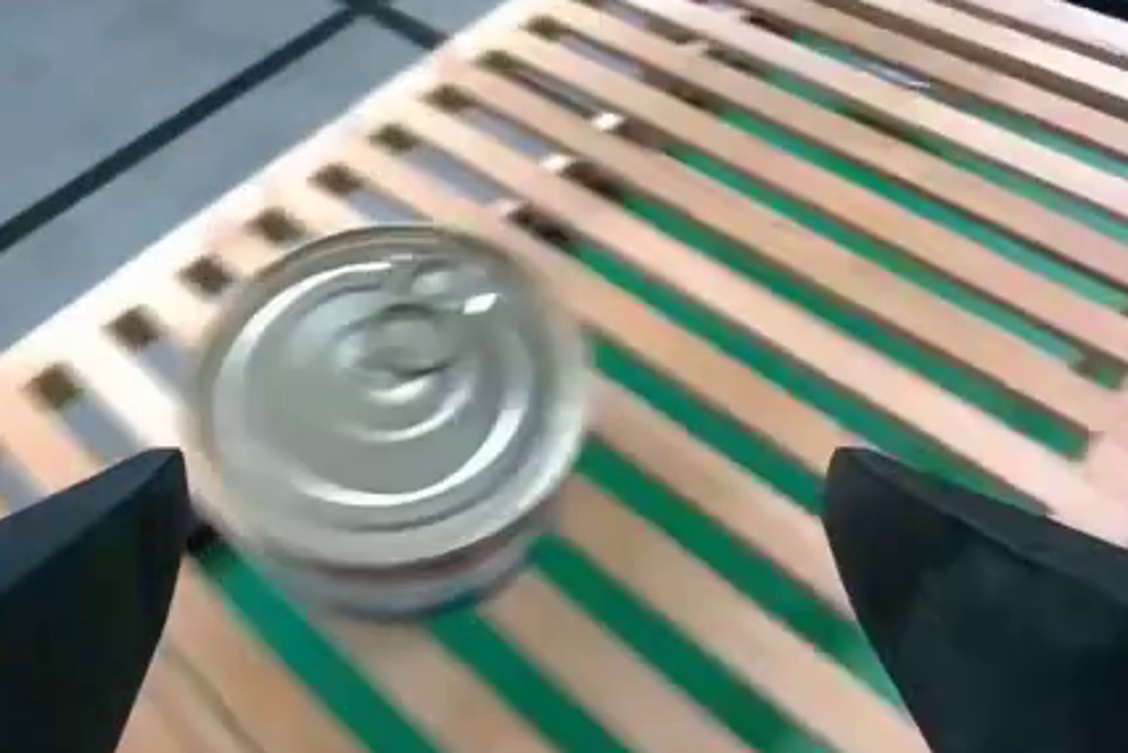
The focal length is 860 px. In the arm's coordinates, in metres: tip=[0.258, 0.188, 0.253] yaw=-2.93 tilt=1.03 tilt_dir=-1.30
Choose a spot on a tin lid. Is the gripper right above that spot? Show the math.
Tin lid: pixel (389, 379)
Spot straight below the gripper: (532, 716)
Offset right in the picture: about -0.025 m
Offset up in the picture: about 0.050 m
Picture right, in the arm's axes = (cos(yaw), sin(yaw)) = (cos(-2.93), sin(-2.93)) = (-0.978, -0.210)
Picture up, in the arm's axes = (-sin(yaw), cos(yaw)) = (0.210, -0.978)
Move = offset right * picture right + offset up * picture up = -0.025 * (-0.978, -0.210) + 0.050 * (0.210, -0.978) = (0.035, -0.044) m
New position = tip + move = (0.258, 0.188) + (0.035, -0.044) = (0.293, 0.144) m
Length of the move = sqrt(0.035^2 + (-0.044)^2) = 0.056 m
Lined up (within 0.02 m)? 0.056 >= 0.02, so no
